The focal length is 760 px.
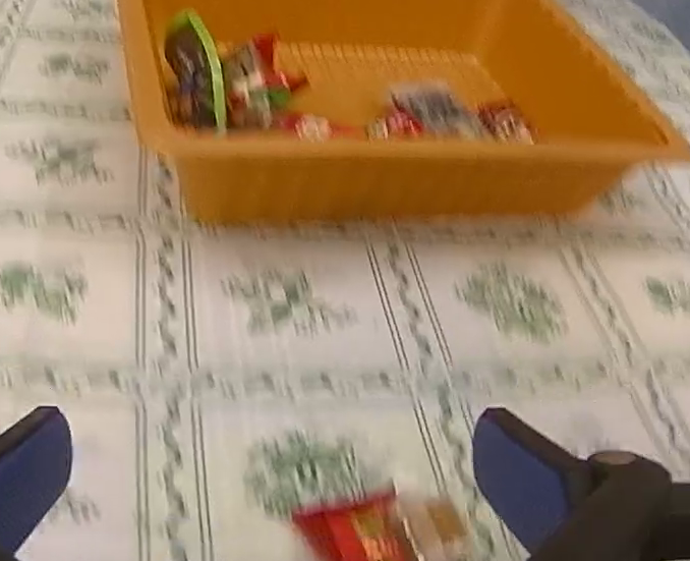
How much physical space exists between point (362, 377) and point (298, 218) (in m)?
0.086

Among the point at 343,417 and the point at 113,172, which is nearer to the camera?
the point at 343,417

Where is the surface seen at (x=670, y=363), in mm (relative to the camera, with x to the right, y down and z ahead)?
(151, 40, 330)

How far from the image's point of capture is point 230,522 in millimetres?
230

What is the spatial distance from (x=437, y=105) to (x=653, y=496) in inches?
13.42

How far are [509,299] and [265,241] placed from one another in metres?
0.113

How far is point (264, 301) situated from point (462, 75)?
25.2cm

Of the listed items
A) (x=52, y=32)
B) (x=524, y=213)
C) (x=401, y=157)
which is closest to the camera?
(x=401, y=157)

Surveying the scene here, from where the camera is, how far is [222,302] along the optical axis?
30.1 cm

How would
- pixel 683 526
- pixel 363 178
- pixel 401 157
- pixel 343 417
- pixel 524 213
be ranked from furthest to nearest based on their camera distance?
pixel 524 213 → pixel 363 178 → pixel 401 157 → pixel 343 417 → pixel 683 526

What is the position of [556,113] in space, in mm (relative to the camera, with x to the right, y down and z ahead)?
(128, -98, 437)

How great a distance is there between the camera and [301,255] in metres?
0.332

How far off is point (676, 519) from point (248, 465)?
181 mm

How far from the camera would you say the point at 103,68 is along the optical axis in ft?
1.335

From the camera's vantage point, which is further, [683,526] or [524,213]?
[524,213]

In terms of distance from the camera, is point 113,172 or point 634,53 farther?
point 634,53

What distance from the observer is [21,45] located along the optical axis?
0.408 meters

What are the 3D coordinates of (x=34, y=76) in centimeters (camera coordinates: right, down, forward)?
(-17.1, -11.2, 38.5)

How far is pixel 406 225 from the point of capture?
361mm

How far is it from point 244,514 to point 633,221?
28.4 centimetres

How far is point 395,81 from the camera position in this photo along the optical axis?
454 millimetres

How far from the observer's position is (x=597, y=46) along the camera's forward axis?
418 mm

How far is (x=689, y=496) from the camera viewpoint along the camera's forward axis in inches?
3.49
